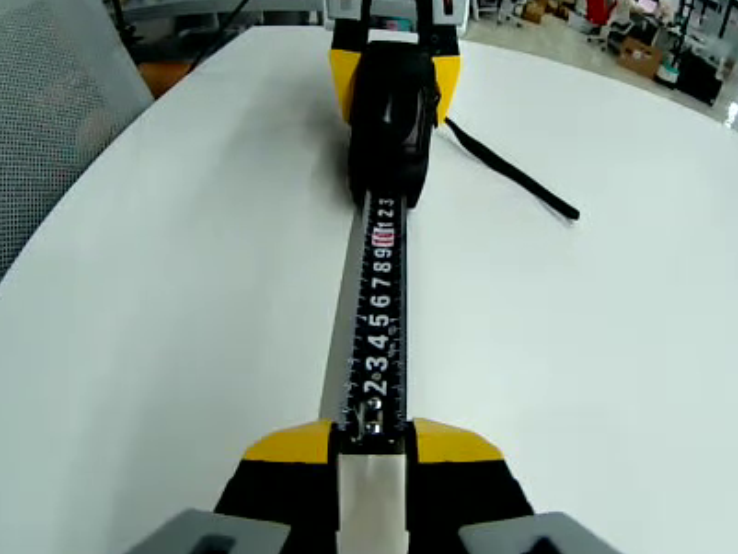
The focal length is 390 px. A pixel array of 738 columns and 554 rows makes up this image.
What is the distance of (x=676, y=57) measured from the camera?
2.755 meters

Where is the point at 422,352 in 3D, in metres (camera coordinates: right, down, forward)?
(0.024, 0.035, 0.176)

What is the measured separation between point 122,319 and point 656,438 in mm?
276

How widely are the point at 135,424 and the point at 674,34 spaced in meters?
5.063

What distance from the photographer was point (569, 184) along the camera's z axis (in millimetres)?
276

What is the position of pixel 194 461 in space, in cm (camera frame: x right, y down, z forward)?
(-7.0, 7.5, 13.4)

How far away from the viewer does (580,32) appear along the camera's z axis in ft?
11.832

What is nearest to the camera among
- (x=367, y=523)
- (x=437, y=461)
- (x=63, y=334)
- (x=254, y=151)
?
(x=437, y=461)

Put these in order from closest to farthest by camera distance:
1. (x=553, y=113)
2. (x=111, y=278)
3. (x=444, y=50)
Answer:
(x=111, y=278) < (x=444, y=50) < (x=553, y=113)

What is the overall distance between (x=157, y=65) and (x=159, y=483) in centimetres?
109.3

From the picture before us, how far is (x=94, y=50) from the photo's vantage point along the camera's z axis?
0.248 meters

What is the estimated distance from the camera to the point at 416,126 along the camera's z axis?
0.196m

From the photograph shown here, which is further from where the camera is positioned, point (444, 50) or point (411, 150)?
point (444, 50)

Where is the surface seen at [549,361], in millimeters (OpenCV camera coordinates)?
(88, 44, 175)

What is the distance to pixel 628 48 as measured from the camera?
9.705 ft

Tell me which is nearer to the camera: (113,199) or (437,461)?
(437,461)

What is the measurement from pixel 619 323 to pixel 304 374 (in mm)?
175

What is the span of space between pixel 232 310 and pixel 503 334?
133 millimetres

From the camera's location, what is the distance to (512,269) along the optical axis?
0.213m

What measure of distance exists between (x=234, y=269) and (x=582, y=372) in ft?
0.612

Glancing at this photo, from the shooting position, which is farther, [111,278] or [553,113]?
[553,113]

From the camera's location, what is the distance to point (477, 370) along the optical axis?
171 mm

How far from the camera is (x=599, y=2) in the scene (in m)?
3.165
